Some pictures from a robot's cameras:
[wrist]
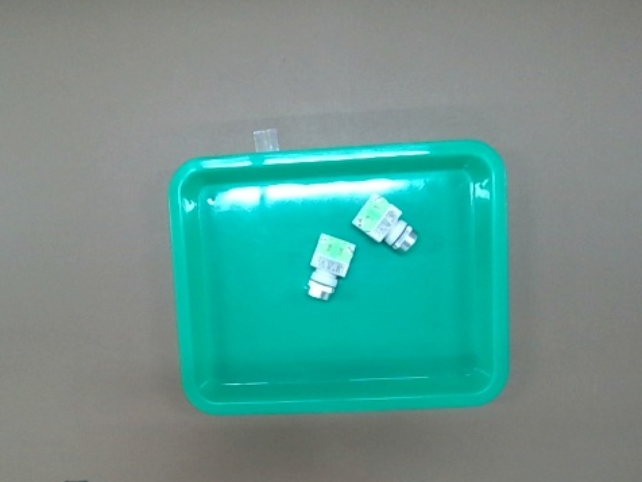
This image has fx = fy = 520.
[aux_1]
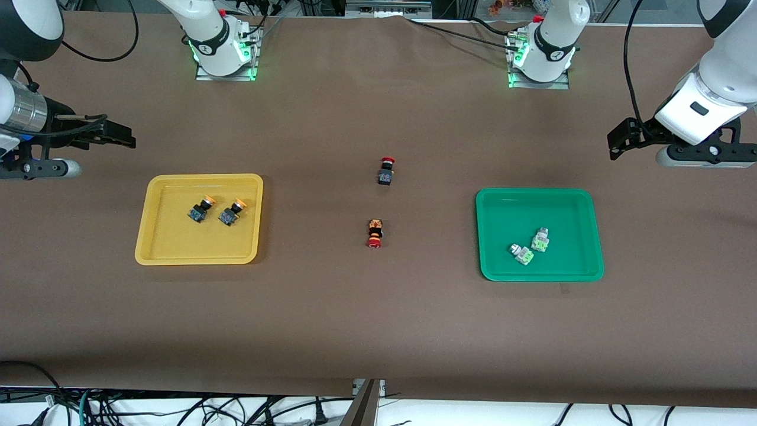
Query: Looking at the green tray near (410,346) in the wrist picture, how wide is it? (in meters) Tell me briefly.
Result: Roughly 0.336 m.
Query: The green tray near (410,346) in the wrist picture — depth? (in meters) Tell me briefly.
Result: Roughly 0.559 m from the viewpoint.
